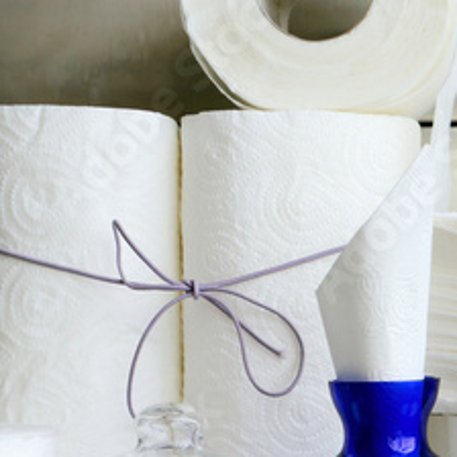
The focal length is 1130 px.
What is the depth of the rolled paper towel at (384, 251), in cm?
54.7
